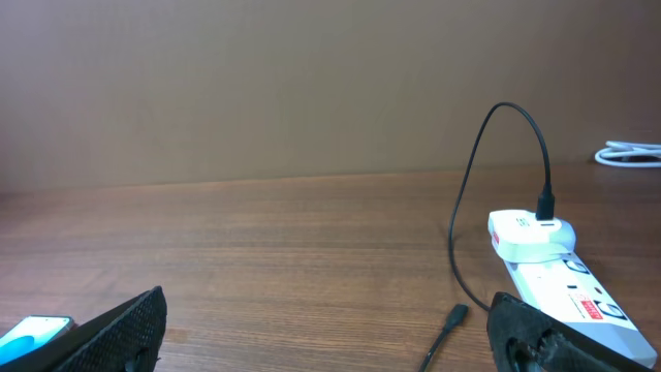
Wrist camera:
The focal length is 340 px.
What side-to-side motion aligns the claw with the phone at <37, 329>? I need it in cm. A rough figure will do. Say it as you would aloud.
thirty-two centimetres to the left
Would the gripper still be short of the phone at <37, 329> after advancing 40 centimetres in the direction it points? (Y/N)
N
